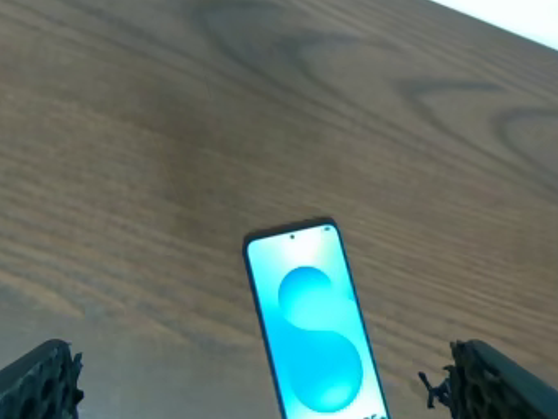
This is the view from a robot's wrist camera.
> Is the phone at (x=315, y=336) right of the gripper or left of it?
Right.
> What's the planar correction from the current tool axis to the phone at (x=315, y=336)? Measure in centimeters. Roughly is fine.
4 cm to the right / 19 cm down.
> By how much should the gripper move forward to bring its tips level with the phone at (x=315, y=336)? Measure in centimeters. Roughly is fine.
22 cm.
